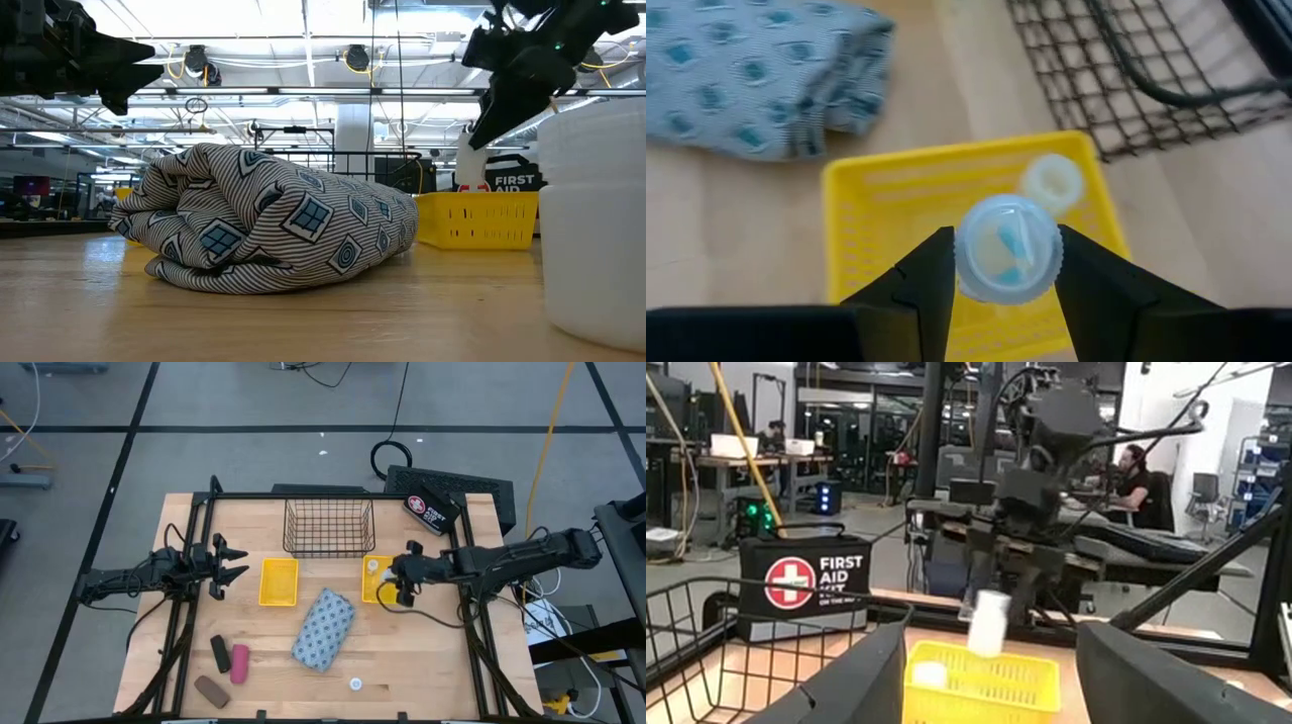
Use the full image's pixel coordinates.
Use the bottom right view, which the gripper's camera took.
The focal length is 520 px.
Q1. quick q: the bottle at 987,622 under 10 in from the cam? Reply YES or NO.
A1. NO

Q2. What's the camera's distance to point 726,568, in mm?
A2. 3232 mm

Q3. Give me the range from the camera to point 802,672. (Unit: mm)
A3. 586 mm

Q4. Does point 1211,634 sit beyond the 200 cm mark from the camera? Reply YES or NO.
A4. NO

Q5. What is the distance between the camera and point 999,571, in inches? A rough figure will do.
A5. 21 in

